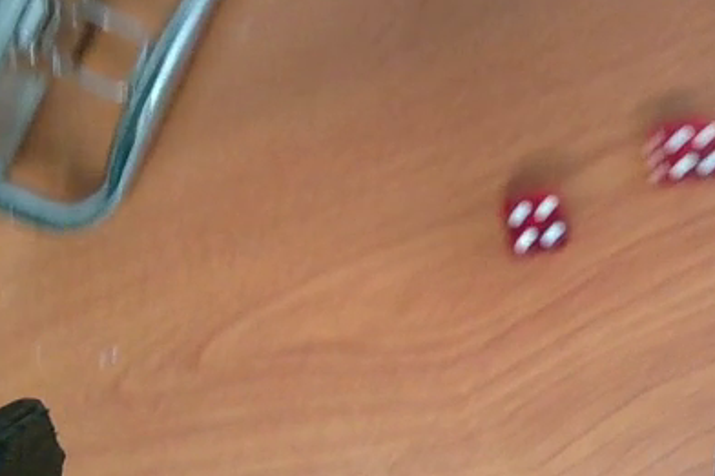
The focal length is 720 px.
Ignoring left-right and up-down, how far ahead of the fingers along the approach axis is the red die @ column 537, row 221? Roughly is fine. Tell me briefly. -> 9 cm.
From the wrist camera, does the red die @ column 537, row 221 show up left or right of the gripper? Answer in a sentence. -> I'm going with right.
